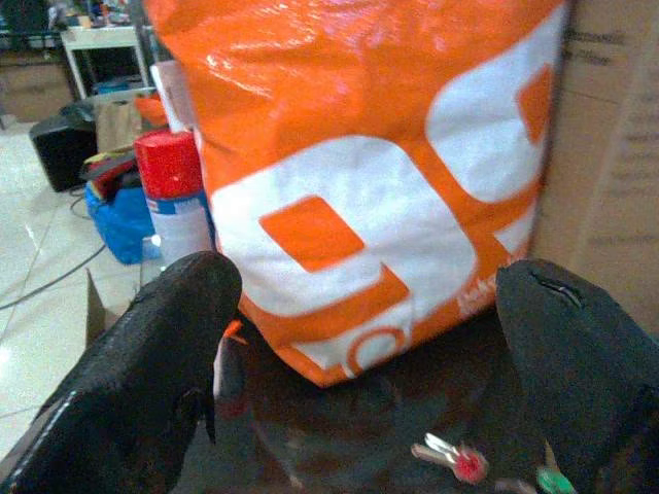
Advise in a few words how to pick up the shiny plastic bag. Grip it gently, avoiding tears.
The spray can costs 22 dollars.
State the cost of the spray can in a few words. 22 dollars
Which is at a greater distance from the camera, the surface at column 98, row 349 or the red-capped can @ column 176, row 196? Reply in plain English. The red-capped can @ column 176, row 196 is deeper.
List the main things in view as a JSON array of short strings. ["orange and white plastic bag", "red-capped can", "cardboard box", "black gripper fingers", "small metal item with a red part", "blue bag", "white table", "dark glossy surface", "tiled floor"]
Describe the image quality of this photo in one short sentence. The photo is grainy and somewhat soft, with a blurry background.
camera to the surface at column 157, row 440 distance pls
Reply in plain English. The depth is 2.5 inches.
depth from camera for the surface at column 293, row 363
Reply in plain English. The surface at column 293, row 363 sits about 14.3 inches away.
